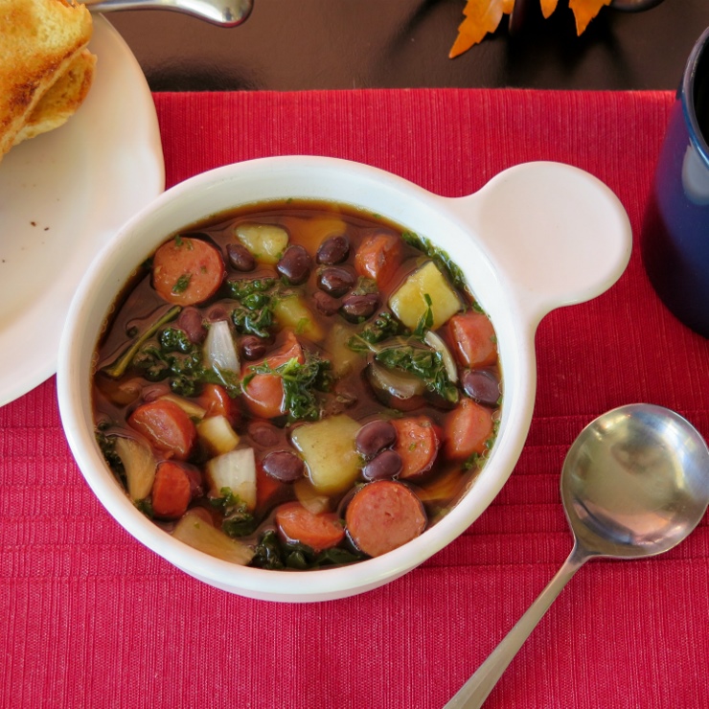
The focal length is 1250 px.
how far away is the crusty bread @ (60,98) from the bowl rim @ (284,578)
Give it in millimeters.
about 196 millimeters
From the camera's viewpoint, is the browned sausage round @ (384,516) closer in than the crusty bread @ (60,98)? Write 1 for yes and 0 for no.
1
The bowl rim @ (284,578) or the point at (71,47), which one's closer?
the bowl rim @ (284,578)
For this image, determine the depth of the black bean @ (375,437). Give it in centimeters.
about 35.9 centimeters
